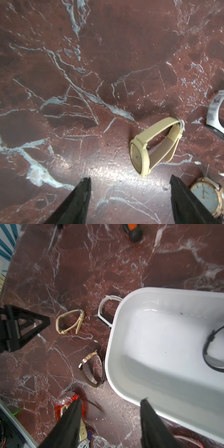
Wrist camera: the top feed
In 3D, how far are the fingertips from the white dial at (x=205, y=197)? 12.7 cm
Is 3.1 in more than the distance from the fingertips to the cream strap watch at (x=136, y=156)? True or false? True
